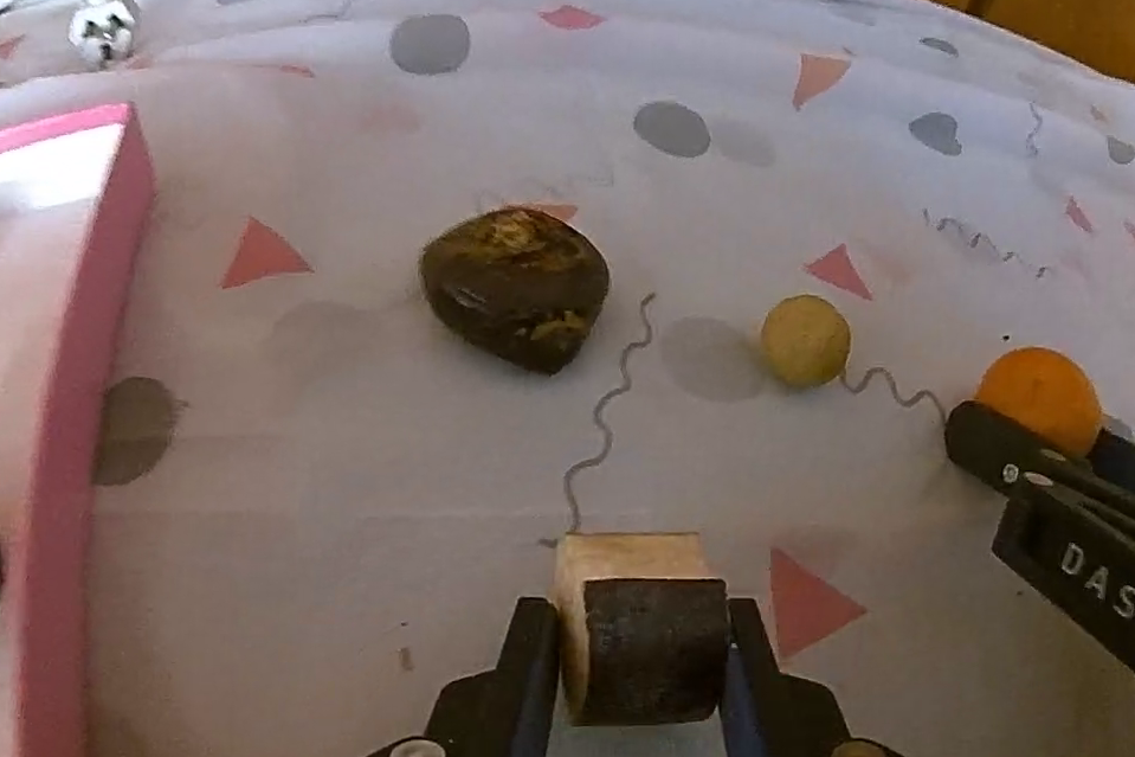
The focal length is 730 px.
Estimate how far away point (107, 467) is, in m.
0.13
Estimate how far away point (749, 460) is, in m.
0.18
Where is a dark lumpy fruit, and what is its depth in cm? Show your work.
Location: (517, 303)
Opposite edges: (432, 240), (596, 322)
Size in pixels = sqrt((596 - 432)^2 + (322 - 240)^2) = 183 px
Real size ≈ 4.6 cm
Distance = focal length * real size / size in pixels = 730 * 4.6 / 183 = 18.3 cm
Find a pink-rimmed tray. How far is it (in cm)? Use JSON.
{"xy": [83, 431], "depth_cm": 12.4}
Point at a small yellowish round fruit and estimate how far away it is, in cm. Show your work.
Location: (805, 342)
Opposite edges: (770, 310), (838, 377)
Size in pixels = sqrt((838 - 770)^2 + (377 - 310)^2) = 95 px
Real size ≈ 2.6 cm
Distance = focal length * real size / size in pixels = 730 * 2.6 / 95 = 20.0 cm
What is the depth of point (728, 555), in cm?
16.1
